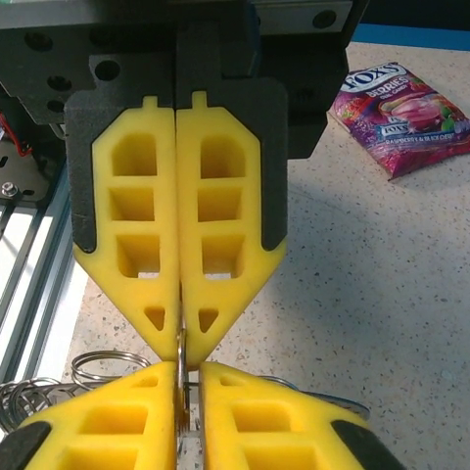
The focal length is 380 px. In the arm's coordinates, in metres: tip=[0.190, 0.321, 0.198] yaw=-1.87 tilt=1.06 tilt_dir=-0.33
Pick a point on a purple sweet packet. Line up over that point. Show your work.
Purple sweet packet: at (407, 109)
Where the gripper would land: (172, 455)
Offset right in the picture: about 0.244 m
Offset up in the picture: about 0.317 m
Picture right, in the arm's axes = (cos(yaw), sin(yaw)) = (cos(-1.87), sin(-1.87)) = (-0.295, -0.956)
Picture up, in the arm's axes = (-sin(yaw), cos(yaw)) = (0.956, -0.295)
Move = offset right * picture right + offset up * picture up = 0.244 * (-0.295, -0.956) + 0.317 * (0.956, -0.295) = (0.231, -0.327) m
Target = tip + move = (0.190, 0.321) + (0.231, -0.327) = (0.421, -0.006) m
Length of the move = sqrt(0.231^2 + (-0.327)^2) = 0.400 m
Lined up before the move (within 0.02 m)? 0.400 >= 0.02, so no
